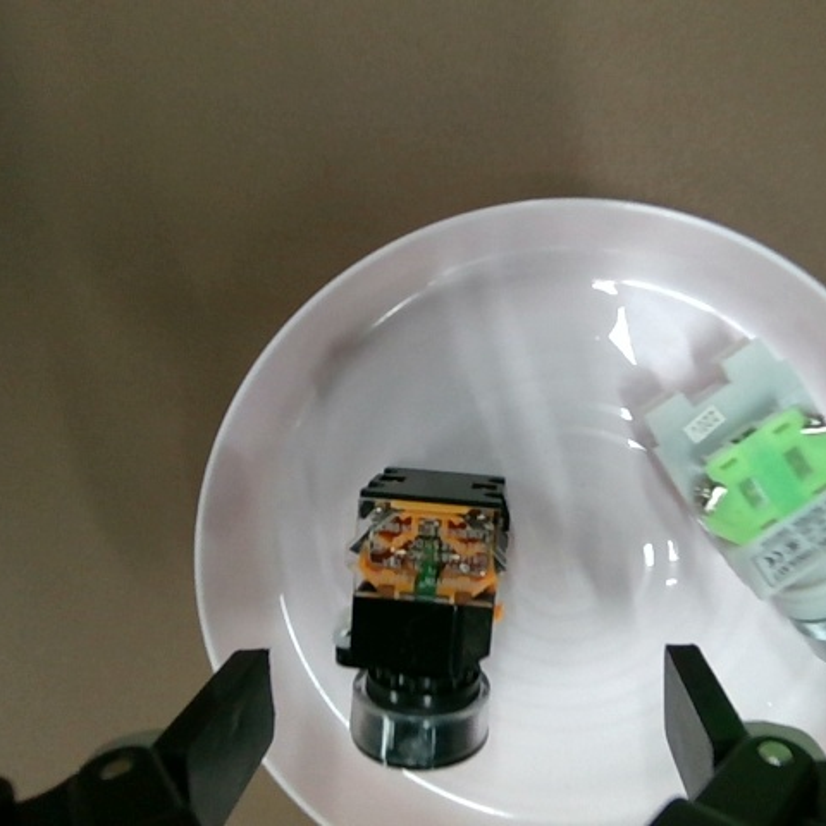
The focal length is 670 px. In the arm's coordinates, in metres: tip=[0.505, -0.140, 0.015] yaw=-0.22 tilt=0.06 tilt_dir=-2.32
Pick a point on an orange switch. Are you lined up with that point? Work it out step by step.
Orange switch: at (422, 603)
Where the gripper would land: (467, 658)
Gap right in the image ~ -0.009 m
Gap up in the image ~ 0.019 m
Image right, in the arm's axes = (cos(yaw), sin(yaw)) = (cos(-0.22), sin(-0.22)) = (0.976, -0.218)
Image up, in the arm's axes = (-sin(yaw), cos(yaw)) = (0.218, 0.976)
Move = gap right * image right + gap up * image up = -0.009 * (0.976, -0.218) + 0.019 * (0.218, 0.976) = (-0.005, 0.021) m
New position = tip + move = (0.505, -0.140) + (-0.005, 0.021) = (0.500, -0.119) m
Length of the move = sqrt((-0.005)**2 + 0.021**2) = 0.022 m
Lined up (within 0.02 m)? 0.022 >= 0.02, so no
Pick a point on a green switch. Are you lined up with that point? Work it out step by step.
Green switch: at (783, 499)
Where the gripper would land: (467, 658)
Gap right in the image ~ 0.070 m
Gap up in the image ~ 0.042 m
Image right, in the arm's axes = (cos(yaw), sin(yaw)) = (cos(-0.22), sin(-0.22)) = (0.976, -0.218)
Image up, in the arm's axes = (-sin(yaw), cos(yaw)) = (0.218, 0.976)
Move = gap right * image right + gap up * image up = 0.070 * (0.976, -0.218) + 0.042 * (0.218, 0.976) = (0.077, 0.026) m
New position = tip + move = (0.505, -0.140) + (0.077, 0.026) = (0.582, -0.114) m
Length of the move = sqrt(0.077**2 + 0.026**2) = 0.081 m
Lined up (within 0.02 m)? 0.081 >= 0.02, so no
